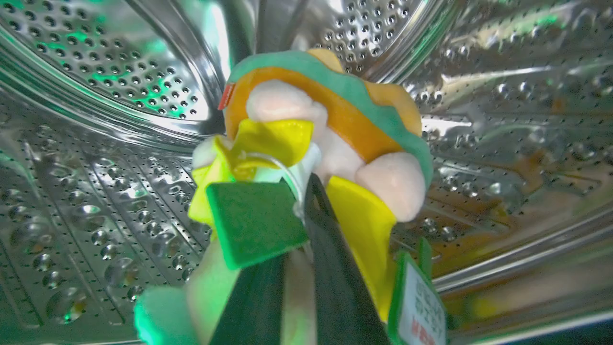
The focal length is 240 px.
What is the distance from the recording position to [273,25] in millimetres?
273

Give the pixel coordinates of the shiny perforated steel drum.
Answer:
[96,71]

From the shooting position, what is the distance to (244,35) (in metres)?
0.27

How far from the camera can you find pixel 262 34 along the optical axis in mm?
277

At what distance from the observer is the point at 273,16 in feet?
0.87

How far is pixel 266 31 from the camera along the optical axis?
27.6 cm
